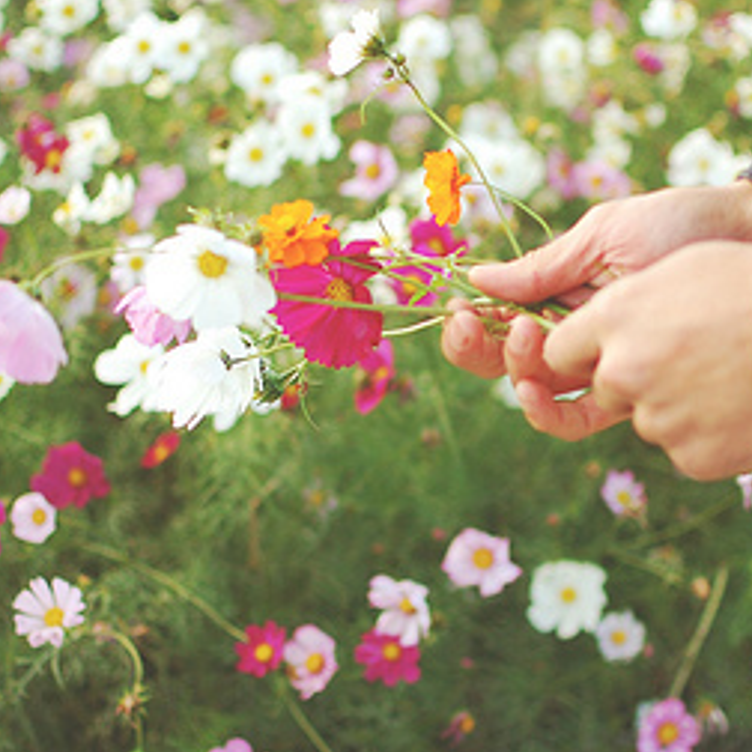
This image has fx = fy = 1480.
breadth of the deep pink flower @ (329, 320) = 0.07 meters
object length the white cosmos flower @ (207, 279) = 0.06 meters
